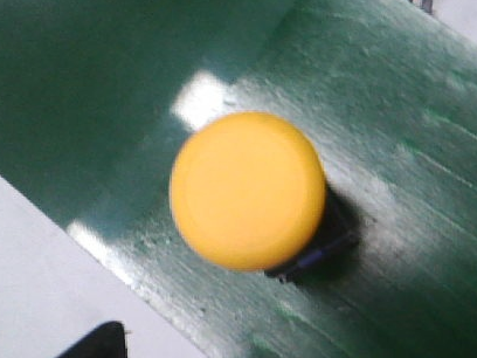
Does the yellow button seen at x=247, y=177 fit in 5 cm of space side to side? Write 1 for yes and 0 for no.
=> 1
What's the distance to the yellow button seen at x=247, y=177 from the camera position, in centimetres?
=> Looks like 12.9 cm.
